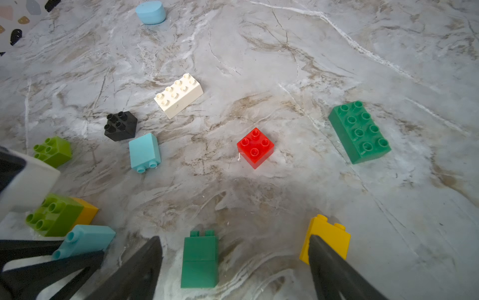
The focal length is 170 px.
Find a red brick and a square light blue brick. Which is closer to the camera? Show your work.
Red brick: at (255, 148), depth ≈ 19.3 cm
Square light blue brick: at (145, 150), depth ≈ 21.5 cm
Compare the depths: 19.3 < 21.5
Closer: red brick
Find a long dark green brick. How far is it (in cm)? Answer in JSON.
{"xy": [358, 131], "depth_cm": 18.3}
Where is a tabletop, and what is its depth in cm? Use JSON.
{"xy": [258, 51], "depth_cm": 28.5}
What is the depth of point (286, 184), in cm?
19.0
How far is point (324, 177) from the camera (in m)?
0.187
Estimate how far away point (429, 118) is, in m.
0.199
